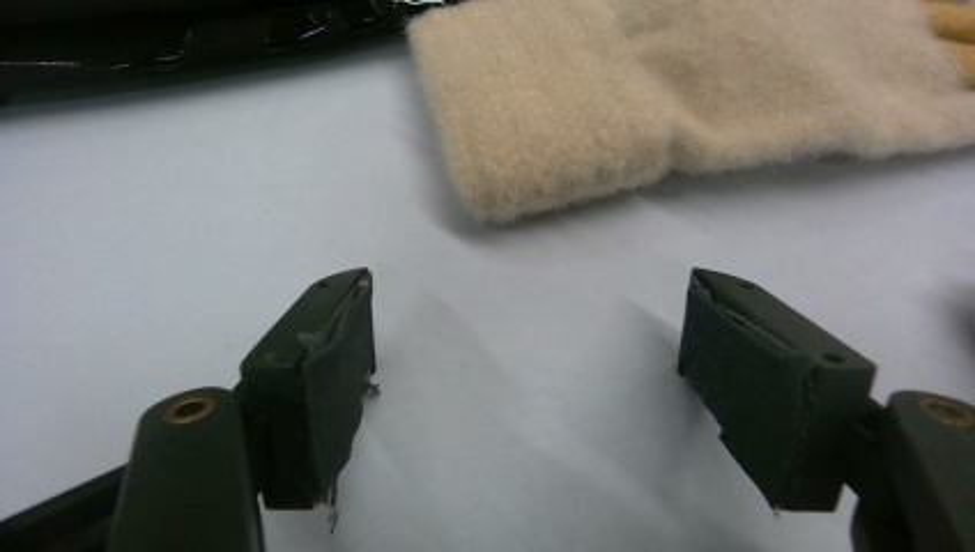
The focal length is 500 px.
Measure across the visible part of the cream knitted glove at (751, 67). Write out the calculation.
True size ≈ 13.4 cm
Endpoints: (435, 119), (936, 37)
Size in the image = sqrt((936 - 435)^2 + (119 - 37)^2) = 508 px
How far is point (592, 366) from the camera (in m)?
0.105
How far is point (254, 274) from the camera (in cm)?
11.7
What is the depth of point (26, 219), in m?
0.125
